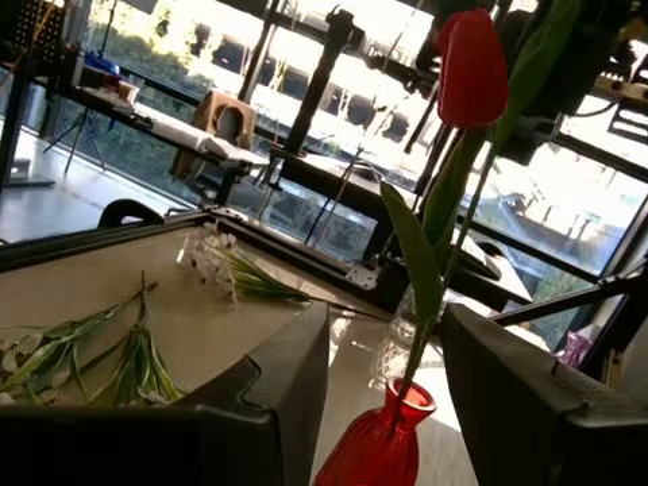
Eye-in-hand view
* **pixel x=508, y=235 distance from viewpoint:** 3.39 meters
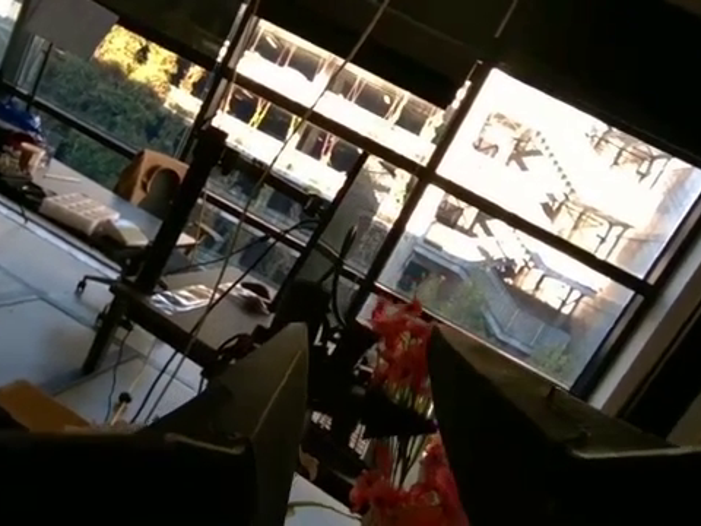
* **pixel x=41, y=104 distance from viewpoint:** 3.43 meters
